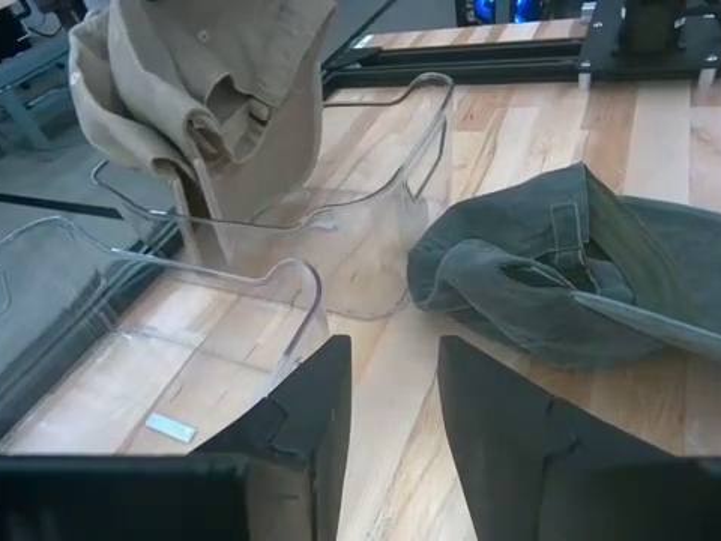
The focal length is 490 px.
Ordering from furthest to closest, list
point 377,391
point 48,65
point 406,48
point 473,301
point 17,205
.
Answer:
point 48,65
point 17,205
point 406,48
point 377,391
point 473,301

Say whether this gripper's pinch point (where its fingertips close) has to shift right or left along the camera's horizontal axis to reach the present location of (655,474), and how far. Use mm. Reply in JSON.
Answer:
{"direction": "right", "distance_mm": 17}

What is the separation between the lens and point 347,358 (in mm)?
92

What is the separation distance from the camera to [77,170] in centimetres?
276.1

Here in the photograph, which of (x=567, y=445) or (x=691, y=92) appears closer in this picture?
(x=567, y=445)

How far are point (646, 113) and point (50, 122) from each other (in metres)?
3.728

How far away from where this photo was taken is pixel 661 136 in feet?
1.427

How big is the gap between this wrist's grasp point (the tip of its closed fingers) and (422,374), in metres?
0.207

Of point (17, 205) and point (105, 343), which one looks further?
point (17, 205)

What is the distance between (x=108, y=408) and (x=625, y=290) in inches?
14.25

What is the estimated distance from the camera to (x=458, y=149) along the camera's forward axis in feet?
1.623

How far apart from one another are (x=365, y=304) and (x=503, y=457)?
292 millimetres

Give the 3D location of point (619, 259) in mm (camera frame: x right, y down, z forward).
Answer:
(173, -7, 327)

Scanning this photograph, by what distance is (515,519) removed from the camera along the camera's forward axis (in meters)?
0.069

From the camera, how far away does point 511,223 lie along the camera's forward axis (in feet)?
1.091

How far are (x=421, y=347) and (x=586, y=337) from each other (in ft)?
0.362

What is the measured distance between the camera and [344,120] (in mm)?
601

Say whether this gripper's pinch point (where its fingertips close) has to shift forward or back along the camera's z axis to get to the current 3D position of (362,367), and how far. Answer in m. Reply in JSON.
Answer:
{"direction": "forward", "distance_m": 0.213}

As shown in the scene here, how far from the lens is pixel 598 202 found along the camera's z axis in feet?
1.126

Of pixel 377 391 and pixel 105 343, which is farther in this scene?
pixel 105 343

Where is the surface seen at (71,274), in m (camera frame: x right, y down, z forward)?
(-0.251, 0.003, 0.416)

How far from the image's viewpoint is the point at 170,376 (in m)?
0.353

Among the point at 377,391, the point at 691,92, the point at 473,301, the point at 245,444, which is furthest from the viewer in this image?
the point at 691,92

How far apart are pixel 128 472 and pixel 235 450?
25 millimetres

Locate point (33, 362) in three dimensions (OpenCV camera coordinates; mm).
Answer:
(-261, 74, 381)

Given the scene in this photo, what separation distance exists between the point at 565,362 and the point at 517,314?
0.230ft

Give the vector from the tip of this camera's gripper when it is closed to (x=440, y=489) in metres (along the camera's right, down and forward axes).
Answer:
(0.034, 0.095, 0.145)
